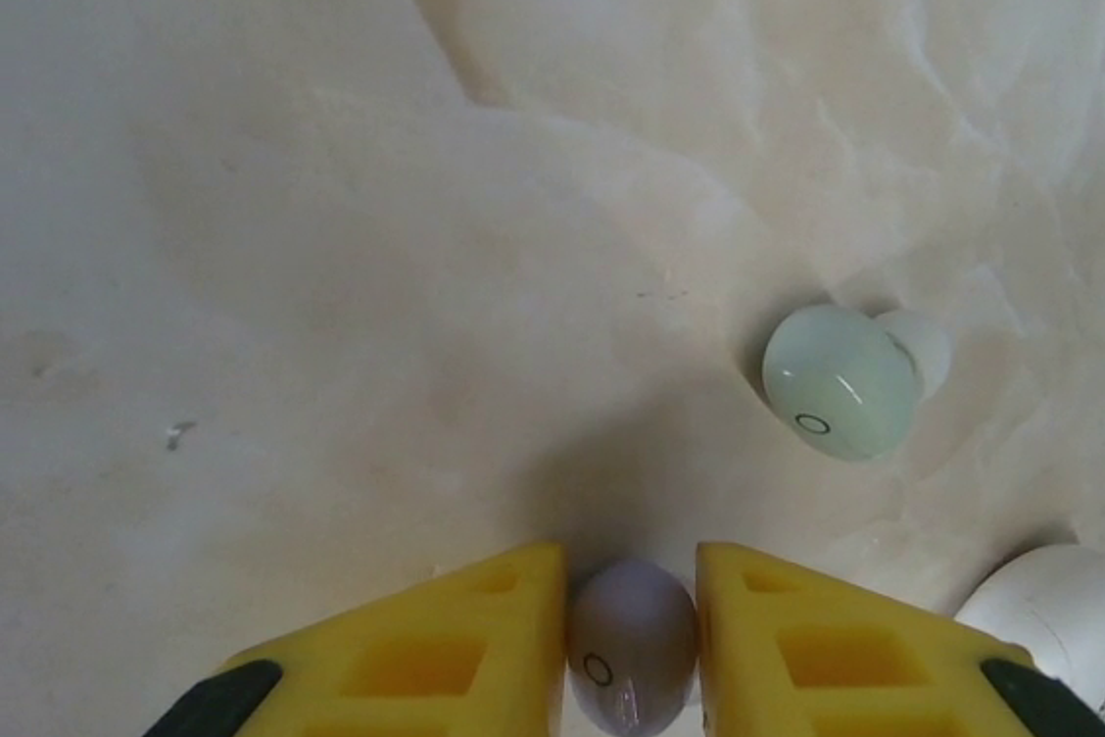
> If the pale green earbud @ column 843, row 379 were nudged slightly rightward in the image, would it get farther sideways from the lavender earbud @ column 631, row 647?
yes
> Which direction, as seen by the camera, would carry the lavender earbud @ column 631, row 647 away from the pale green earbud @ column 843, row 379 rather than toward it: right or left?
left
